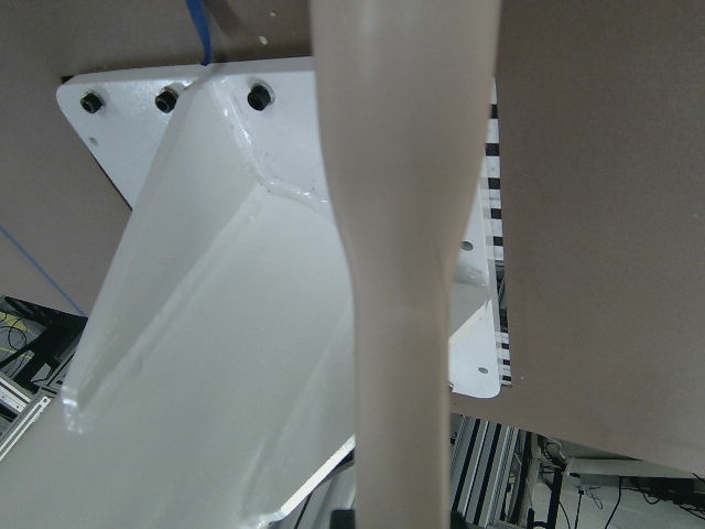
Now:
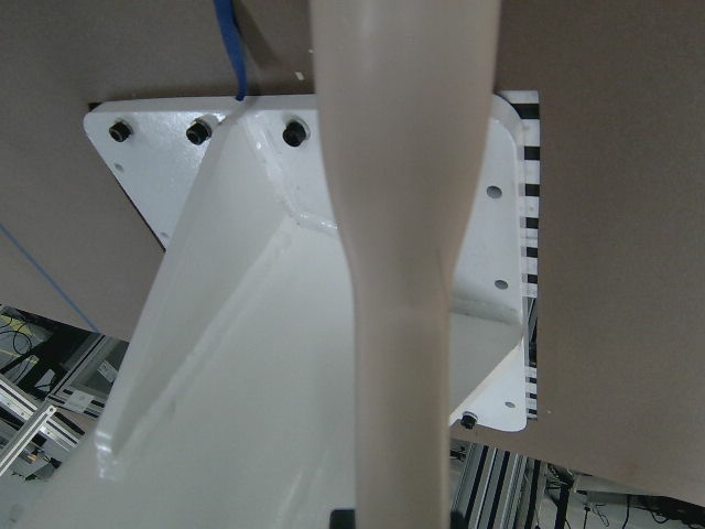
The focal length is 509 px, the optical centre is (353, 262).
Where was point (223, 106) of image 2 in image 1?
[190, 73]
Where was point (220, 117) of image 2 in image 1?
[187, 83]
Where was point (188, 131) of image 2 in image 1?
[157, 99]
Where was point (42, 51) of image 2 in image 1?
[13, 24]
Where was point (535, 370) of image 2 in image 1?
[507, 336]
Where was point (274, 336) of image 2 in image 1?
[244, 299]
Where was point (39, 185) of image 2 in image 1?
[18, 164]
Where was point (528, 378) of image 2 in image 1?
[500, 344]
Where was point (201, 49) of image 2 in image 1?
[166, 15]
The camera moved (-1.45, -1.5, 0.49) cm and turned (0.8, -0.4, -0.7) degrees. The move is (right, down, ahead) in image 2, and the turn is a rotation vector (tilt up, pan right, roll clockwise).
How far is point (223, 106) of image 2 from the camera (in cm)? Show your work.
Match in image 1: (190, 73)
Lens distortion: small
Corrected for the turn = (190, 73) rotated by (-0.8, 0.4, 0.7) degrees = (197, 80)
Shift in x = 197 - 223 = -26 px
Pixels from centre = 197 - 353 = -156 px
Depth = (focal length · move right - pixels from centre · move ahead) / shift = (509 · (-1.45) - (-156) · 0.49) / (-26) = (-738.05 - (-76.44)) / (-26) = -661.61 / (-26) = 25.4 cm
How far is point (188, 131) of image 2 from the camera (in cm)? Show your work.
Match in image 1: (157, 99)
Lens distortion: small
Corrected for the turn = (157, 99) rotated by (-0.8, 0.4, 0.7) degrees = (164, 105)
Shift in y = 105 - 131 = -26 px
Pixels from centre = 105 - 262 = -157 px
Depth = (focal length · move down - pixels from centre · move ahead) / shift = (509 · (-1.5) - (-157) · 0.49) / (-26) = (-763.5 - (-76.93)) / (-26) = -686.57 / (-26) = 26.4 cm
